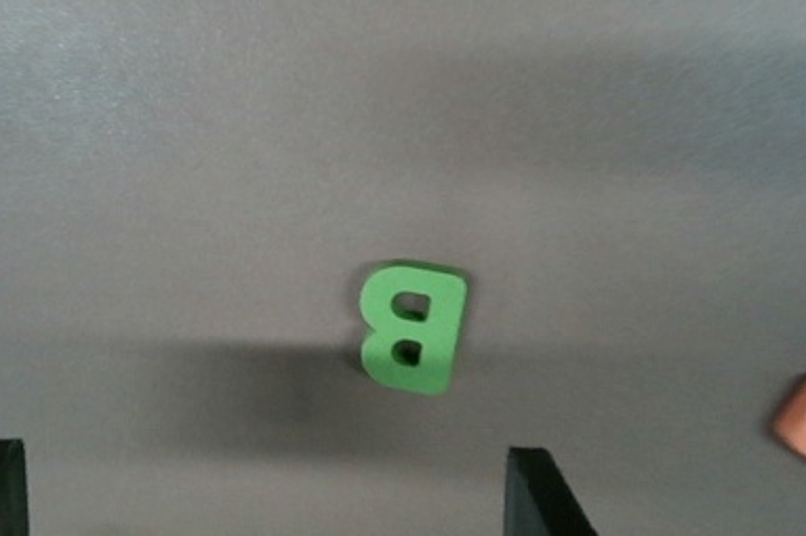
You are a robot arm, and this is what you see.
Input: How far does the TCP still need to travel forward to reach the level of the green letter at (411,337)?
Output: approx. 4.2 centimeters
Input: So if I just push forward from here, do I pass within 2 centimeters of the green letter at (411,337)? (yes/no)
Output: no
